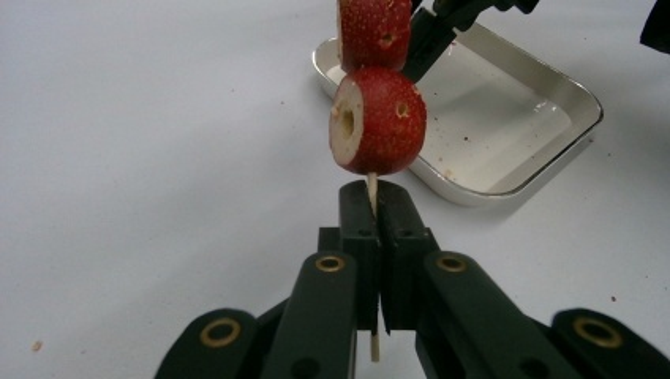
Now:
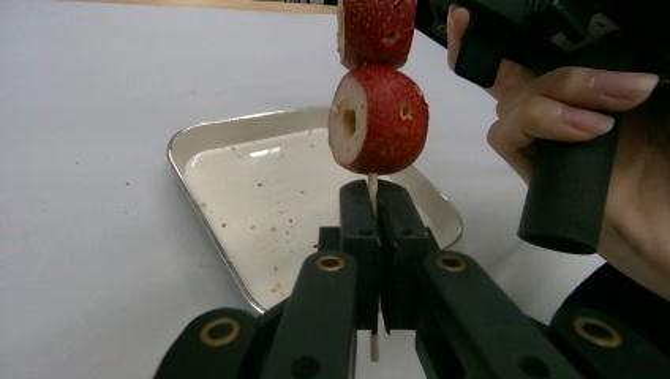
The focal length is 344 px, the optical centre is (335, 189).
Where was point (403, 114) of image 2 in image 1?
moved
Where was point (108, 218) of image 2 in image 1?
[281, 133]
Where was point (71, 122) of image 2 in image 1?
[208, 56]
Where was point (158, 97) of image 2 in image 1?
[268, 23]
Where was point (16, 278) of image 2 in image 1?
[237, 185]
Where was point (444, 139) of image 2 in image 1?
[545, 32]
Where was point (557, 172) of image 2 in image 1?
out of view
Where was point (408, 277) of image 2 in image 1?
on the gripper
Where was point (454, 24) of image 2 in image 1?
moved
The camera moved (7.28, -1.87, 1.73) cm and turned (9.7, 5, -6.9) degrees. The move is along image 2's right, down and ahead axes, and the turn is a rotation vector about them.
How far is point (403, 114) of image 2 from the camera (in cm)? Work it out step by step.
In image 1: it moved, so can't triangulate
Depth: about 8.6 cm
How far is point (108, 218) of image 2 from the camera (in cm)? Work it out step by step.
In image 1: (281, 133)
Lens distortion: small
Corrected for the turn = (281, 133) rotated by (-9.7, -5, 6.9) degrees = (254, 183)
Disparity in x = 254 - 108 = 146 px
Pixels from centre = 254 - 335 = -81 px
Depth = (focal length * move right - pixels from centre * move ahead) / disparity = (344 * 7.28 - (-81) * 1.73) / 146 = (2504.32 - (-140.13)) / 146 = 2644.45 / 146 = 18.1 cm
